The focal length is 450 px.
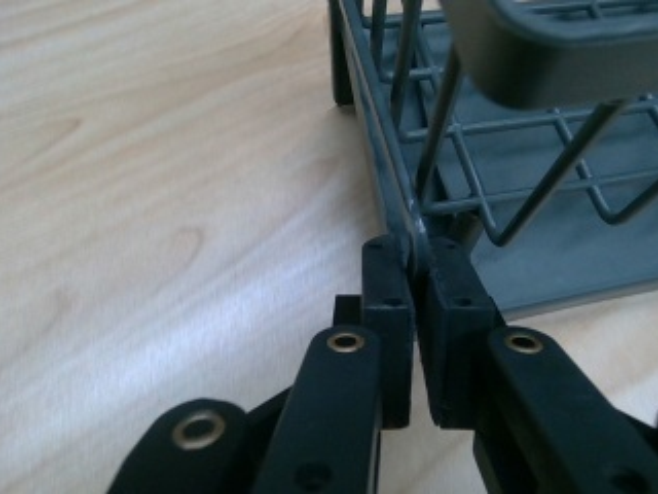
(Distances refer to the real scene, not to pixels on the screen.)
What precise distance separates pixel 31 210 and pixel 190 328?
0.068 m

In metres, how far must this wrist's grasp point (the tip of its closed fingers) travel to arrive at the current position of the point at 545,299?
0.044

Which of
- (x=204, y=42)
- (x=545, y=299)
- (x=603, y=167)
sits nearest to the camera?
(x=545, y=299)

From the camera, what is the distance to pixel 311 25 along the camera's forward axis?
0.187 m

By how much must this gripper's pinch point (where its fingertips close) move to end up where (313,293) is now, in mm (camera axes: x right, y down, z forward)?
(-23, 7, 25)

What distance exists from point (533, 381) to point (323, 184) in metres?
0.107

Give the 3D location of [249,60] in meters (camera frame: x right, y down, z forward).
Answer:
(-0.031, -0.073, 0.178)

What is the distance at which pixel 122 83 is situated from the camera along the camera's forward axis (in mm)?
174

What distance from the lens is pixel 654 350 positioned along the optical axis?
126 mm

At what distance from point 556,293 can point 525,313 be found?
1.2 centimetres

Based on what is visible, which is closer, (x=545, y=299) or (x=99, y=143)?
(x=545, y=299)

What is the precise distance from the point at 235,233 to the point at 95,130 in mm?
67

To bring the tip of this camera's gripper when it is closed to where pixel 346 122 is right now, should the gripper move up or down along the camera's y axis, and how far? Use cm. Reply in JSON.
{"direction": "up", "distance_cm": 5.3}

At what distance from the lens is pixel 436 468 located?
0.379 ft

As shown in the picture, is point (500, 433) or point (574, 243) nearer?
point (500, 433)

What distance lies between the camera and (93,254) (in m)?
0.144

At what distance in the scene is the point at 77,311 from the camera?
0.136m

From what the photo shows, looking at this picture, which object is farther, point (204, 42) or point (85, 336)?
point (204, 42)

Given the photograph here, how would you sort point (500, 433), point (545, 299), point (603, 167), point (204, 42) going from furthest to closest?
1. point (204, 42)
2. point (603, 167)
3. point (545, 299)
4. point (500, 433)

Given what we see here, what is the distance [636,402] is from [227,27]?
0.198m

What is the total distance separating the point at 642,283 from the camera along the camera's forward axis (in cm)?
12.9

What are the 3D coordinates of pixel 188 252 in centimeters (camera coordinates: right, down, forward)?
(-4.4, 0.2, 14.4)

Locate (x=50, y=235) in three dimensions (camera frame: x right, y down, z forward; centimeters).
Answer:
(-8.7, -0.4, 14.7)

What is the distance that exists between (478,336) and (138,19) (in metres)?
0.188

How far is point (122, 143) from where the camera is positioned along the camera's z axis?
0.162 m

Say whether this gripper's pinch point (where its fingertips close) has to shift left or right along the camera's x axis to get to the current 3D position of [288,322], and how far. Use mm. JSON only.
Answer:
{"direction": "left", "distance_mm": 30}

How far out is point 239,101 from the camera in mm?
169
